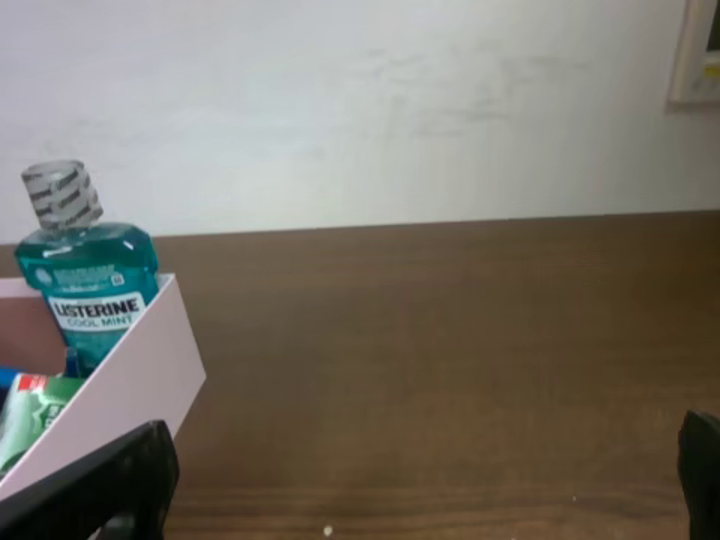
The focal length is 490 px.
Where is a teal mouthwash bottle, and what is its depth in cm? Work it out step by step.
Pixel: (87, 261)
Opposite edges: (31, 287), (136, 228)
Apparent span = √((136 − 31)² + (287 − 228)²) = 120 px
Real span ≈ 7.1 cm
Distance from the camera = focal length × real span ÷ apparent span = 490 × 7.1 ÷ 120 = 29.0 cm
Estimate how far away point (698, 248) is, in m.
0.553
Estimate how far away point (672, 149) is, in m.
0.605
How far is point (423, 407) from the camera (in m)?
0.347
